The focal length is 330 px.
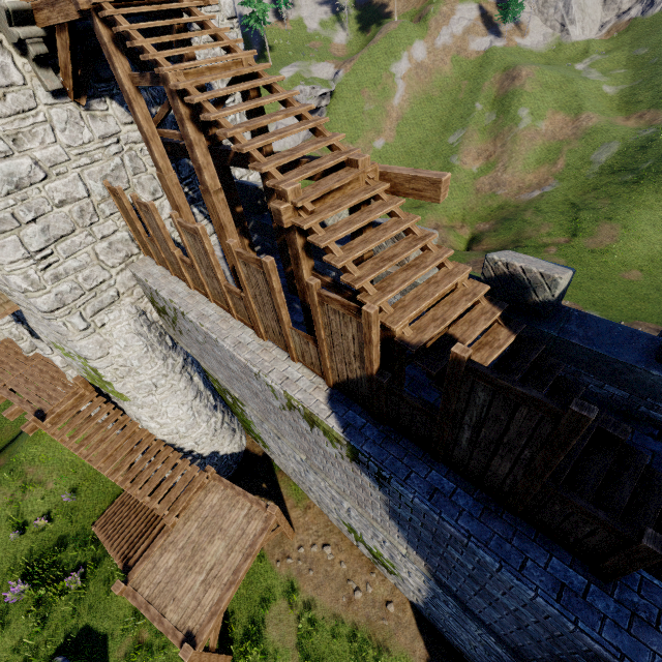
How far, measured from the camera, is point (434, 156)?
49875 millimetres

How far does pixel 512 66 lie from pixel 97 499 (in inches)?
2788

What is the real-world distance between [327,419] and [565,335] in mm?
4513

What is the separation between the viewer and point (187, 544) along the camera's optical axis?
10.7 meters

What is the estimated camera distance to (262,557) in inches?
501

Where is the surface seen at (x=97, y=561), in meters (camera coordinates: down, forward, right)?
(9.44, 13.58, -9.57)

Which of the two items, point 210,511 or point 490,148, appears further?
point 490,148

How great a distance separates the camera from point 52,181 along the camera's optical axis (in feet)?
25.3

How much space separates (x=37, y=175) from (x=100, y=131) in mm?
1904

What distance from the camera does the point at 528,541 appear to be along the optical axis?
12.6ft

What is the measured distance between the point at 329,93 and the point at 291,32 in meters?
20.6

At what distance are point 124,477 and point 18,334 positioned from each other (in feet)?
24.4

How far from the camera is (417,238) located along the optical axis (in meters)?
5.20

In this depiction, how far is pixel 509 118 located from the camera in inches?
1865

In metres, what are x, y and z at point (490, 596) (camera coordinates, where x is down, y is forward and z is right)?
(3.49, 4.36, 2.10)

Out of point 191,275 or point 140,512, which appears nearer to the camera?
point 191,275

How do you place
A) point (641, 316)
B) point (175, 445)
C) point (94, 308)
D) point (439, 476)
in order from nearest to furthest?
point (439, 476) < point (94, 308) < point (175, 445) < point (641, 316)

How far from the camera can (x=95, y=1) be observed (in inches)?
213

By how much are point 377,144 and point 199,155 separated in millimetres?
53551

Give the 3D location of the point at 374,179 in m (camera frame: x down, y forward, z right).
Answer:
(-2.59, 5.66, 0.75)

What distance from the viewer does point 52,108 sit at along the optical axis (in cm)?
739

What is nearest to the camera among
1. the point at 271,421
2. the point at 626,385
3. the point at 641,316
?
the point at 626,385

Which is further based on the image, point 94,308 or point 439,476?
point 94,308
